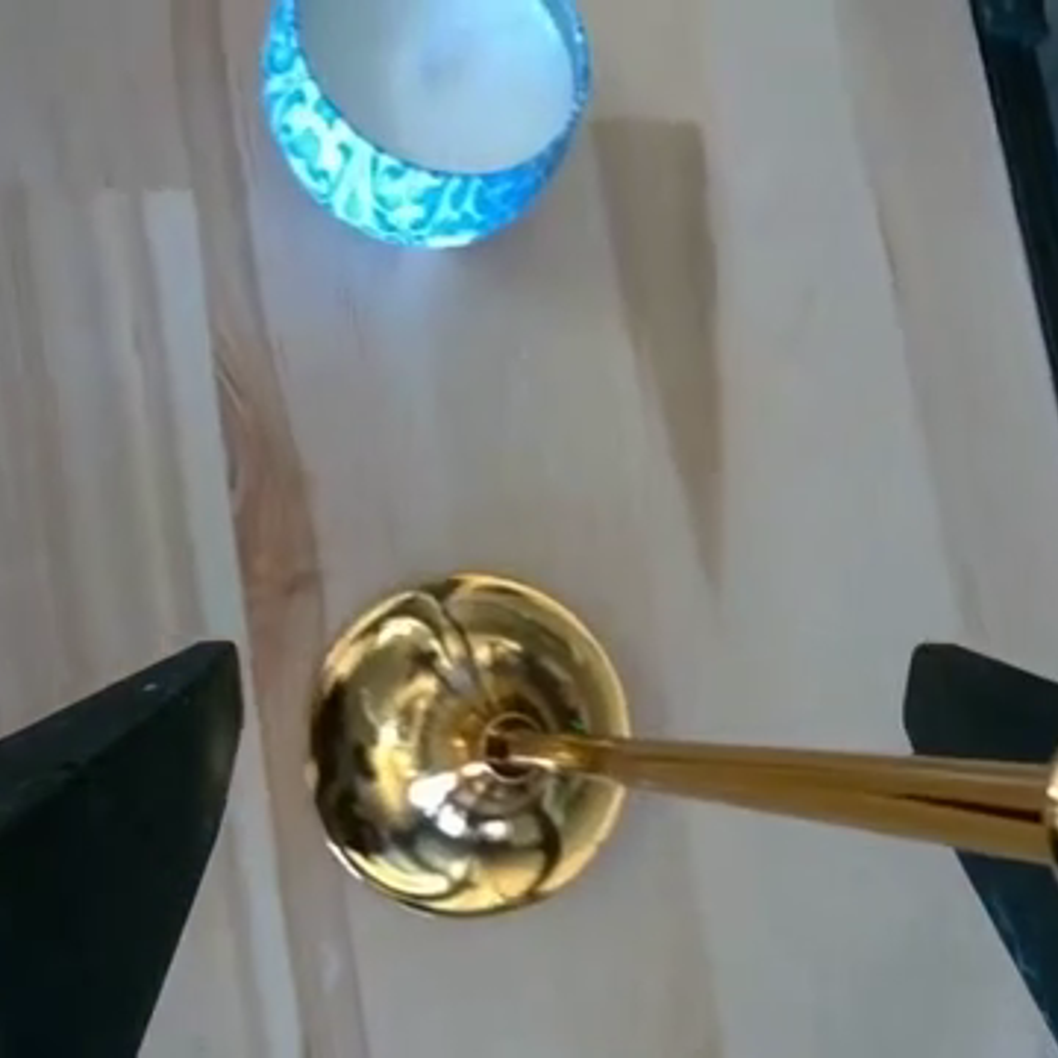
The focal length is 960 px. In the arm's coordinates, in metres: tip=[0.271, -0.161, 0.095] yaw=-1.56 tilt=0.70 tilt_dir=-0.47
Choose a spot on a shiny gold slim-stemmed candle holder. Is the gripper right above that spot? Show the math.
Shiny gold slim-stemmed candle holder: at (468, 745)
Spot straight below the gripper: (396, 738)
Offset right in the image ~ 0.014 m
Offset up in the image ~ -0.001 m
Image right, in the arm's axes = (cos(yaw), sin(yaw)) = (cos(-1.56), sin(-1.56)) = (0.011, -1.000)
Image up, in the arm's axes = (-sin(yaw), cos(yaw)) = (1.000, 0.011)
Move = offset right * image right + offset up * image up = 0.014 * (0.011, -1.000) + (-0.001) * (1.000, 0.011) = (-0.001, -0.014) m
Goal = tip + move = (0.271, -0.161) + (-0.001, -0.014) = (0.270, -0.175) m
Length of the move = sqrt((-0.001)**2 + (-0.014)**2) = 0.014 m
Lined up (within 0.02 m)? 0.014 < 0.02, so yes
